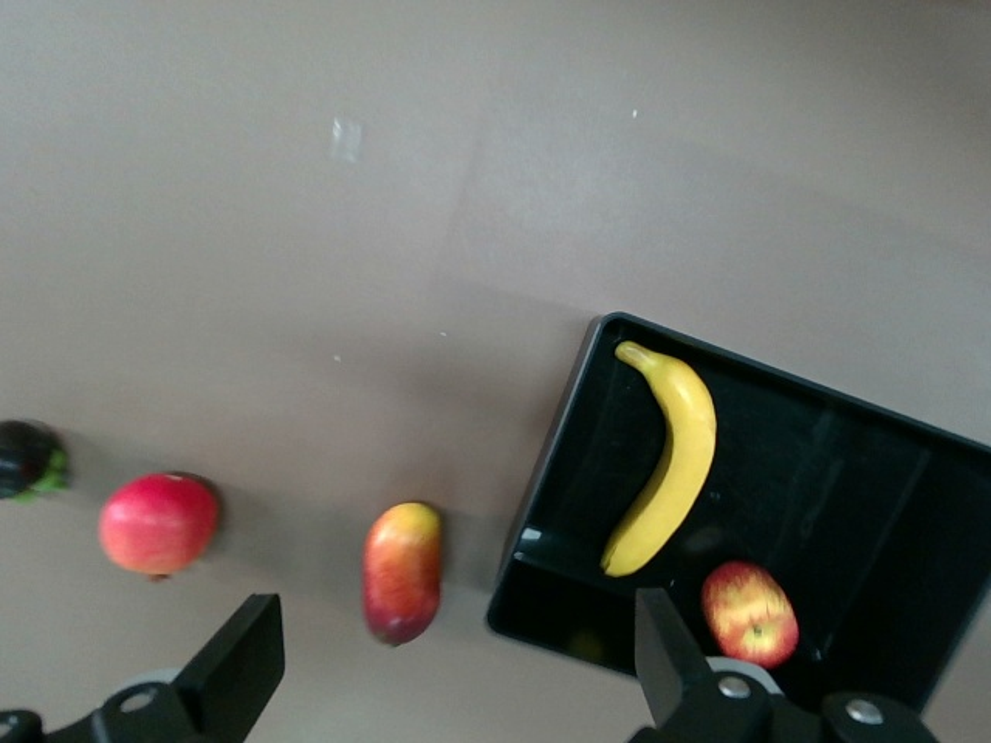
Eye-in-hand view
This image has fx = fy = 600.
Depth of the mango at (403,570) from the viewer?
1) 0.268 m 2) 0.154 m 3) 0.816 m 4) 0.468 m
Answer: 4
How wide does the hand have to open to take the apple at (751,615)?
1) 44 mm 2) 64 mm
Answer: 2
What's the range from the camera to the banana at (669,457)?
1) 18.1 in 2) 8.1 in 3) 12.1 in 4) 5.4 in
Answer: 1
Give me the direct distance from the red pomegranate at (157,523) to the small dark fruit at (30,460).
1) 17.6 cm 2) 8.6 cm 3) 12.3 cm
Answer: 3
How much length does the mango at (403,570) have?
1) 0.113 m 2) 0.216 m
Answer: 1
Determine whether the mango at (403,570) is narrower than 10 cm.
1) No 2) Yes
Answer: 2
